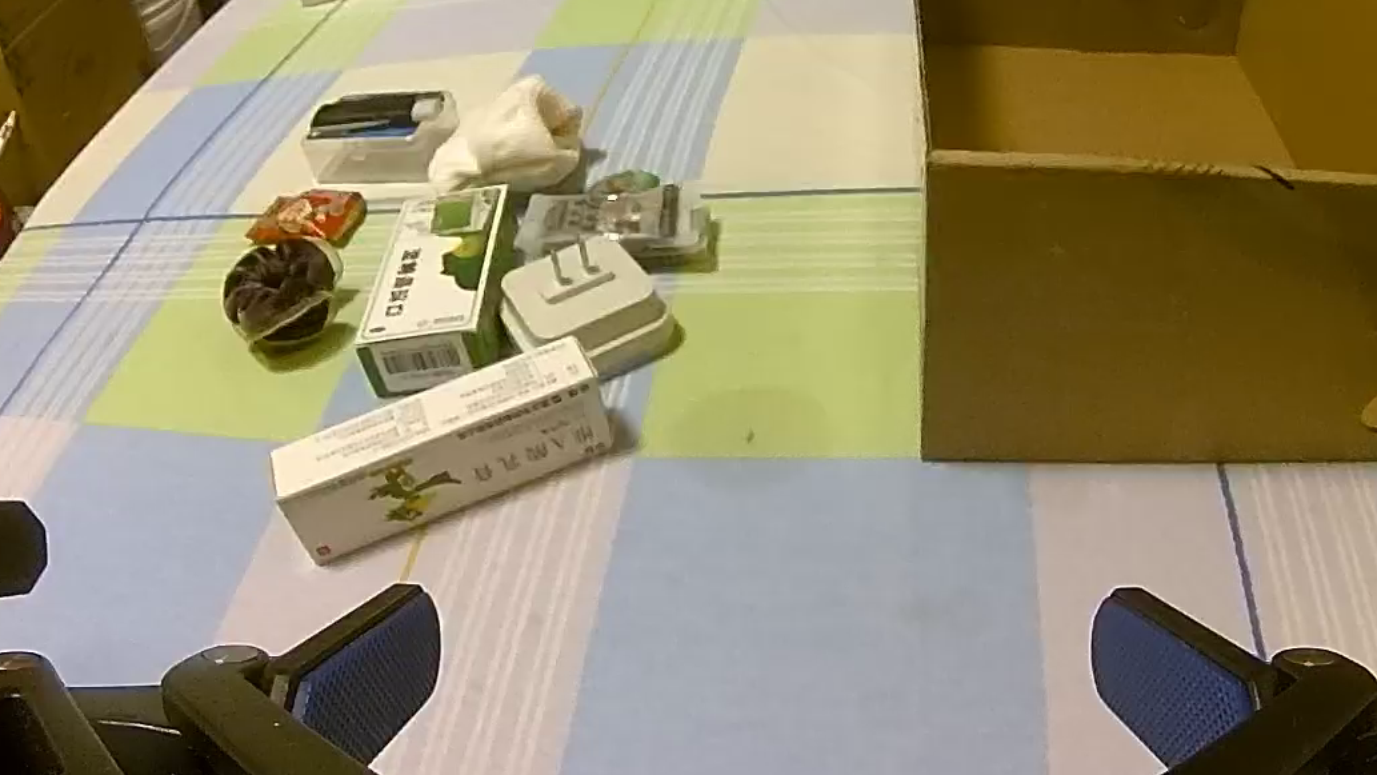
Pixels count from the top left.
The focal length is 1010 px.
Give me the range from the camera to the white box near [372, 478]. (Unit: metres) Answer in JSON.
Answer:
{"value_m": 0.33}
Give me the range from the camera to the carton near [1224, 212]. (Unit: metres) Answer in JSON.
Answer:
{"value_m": 0.27}
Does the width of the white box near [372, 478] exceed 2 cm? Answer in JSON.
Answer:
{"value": true}
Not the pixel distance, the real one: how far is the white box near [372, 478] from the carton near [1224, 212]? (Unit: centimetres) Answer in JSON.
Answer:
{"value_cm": 29}
